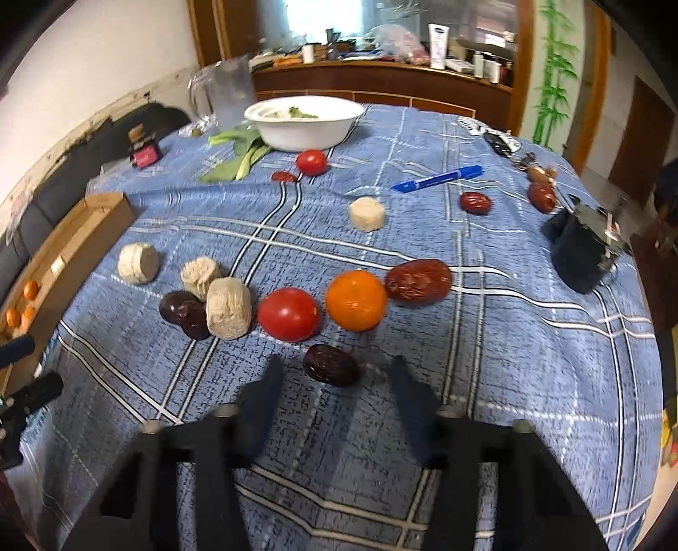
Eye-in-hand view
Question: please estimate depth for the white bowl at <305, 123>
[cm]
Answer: 23.5 centimetres

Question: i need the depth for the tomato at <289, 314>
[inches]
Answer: 5.1 inches

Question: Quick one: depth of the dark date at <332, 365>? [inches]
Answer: 4.7 inches

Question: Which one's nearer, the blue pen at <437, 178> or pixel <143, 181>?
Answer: The blue pen at <437, 178>

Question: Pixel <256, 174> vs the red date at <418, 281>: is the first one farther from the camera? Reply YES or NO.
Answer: YES

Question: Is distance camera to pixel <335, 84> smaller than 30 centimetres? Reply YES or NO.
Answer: NO

